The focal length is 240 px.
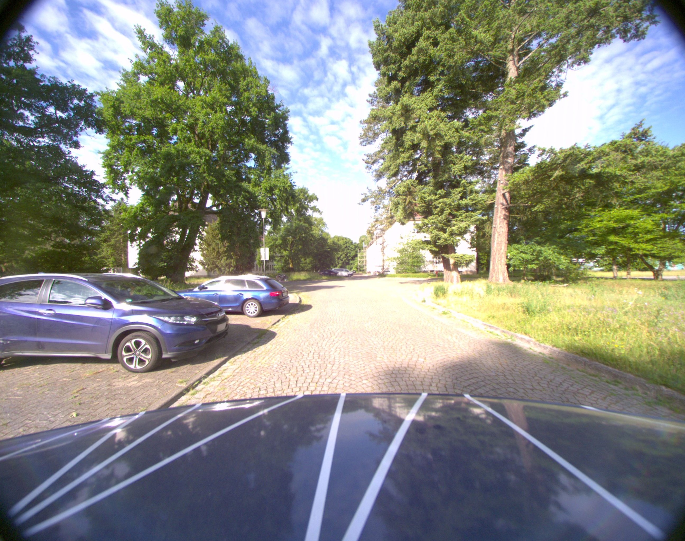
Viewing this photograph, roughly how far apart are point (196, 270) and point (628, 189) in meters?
52.7

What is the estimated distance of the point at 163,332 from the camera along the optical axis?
12.5ft

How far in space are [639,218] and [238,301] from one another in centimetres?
2893

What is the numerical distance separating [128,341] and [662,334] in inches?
381

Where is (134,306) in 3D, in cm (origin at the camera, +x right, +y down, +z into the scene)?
(-461, 74, 529)

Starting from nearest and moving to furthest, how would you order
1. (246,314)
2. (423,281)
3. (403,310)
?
(246,314)
(403,310)
(423,281)

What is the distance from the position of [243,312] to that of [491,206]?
18.8m

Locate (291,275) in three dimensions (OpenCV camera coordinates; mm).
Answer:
(-10367, 548, 47435)

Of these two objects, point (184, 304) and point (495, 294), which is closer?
point (184, 304)

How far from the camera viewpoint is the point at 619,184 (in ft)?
39.0

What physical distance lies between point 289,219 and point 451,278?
5536 cm

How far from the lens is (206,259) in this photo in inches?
1686

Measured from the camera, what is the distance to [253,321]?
8.36 m

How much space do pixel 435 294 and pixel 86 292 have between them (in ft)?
37.6

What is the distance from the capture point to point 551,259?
1309 centimetres

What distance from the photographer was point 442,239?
1538 cm

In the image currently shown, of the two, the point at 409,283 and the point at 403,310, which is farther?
the point at 409,283

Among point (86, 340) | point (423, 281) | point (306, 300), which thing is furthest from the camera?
point (423, 281)

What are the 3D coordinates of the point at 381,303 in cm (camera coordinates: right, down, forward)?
(186, 152, 1188)

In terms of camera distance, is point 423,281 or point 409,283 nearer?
point 409,283

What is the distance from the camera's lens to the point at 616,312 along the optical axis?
6362 millimetres

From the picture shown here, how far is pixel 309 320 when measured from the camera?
8.53 m

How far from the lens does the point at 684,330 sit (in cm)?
457
